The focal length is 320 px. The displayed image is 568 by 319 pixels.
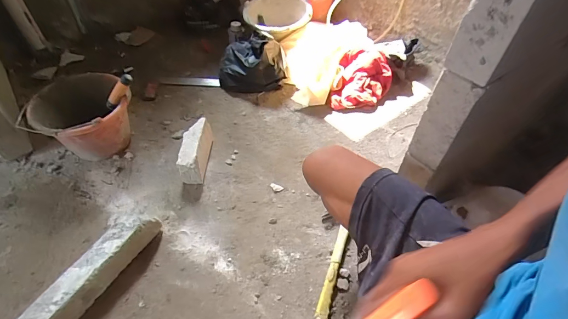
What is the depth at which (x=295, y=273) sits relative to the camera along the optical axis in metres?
0.724

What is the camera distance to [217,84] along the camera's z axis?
120.5 cm

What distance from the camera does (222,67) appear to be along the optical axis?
3.836ft

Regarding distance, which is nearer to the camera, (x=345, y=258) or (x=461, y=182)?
(x=345, y=258)

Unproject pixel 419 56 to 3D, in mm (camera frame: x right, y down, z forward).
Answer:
(540, -411, 1277)

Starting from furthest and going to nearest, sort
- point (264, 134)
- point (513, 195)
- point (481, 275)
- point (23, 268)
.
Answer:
point (264, 134), point (23, 268), point (513, 195), point (481, 275)

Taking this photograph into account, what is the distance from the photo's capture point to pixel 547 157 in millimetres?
858

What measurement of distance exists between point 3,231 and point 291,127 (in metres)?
0.810

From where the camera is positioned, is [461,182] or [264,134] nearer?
[461,182]

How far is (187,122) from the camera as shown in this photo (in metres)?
1.057

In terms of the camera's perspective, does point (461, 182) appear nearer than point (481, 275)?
No

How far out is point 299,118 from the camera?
106.4cm

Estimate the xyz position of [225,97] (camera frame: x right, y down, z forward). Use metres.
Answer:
(-0.213, -0.223, 1.157)

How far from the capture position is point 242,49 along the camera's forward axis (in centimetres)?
110.3

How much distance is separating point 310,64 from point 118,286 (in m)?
0.932

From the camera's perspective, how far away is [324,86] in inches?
42.27

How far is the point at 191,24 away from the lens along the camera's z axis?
148.4cm

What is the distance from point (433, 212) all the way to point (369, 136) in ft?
1.798

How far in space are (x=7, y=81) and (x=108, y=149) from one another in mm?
627

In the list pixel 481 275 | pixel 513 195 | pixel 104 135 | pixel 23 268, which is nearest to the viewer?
pixel 481 275

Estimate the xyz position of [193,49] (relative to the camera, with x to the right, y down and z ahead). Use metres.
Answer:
(-0.368, -0.448, 1.303)

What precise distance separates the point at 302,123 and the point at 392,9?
2.201ft

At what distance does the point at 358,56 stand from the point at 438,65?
345 millimetres
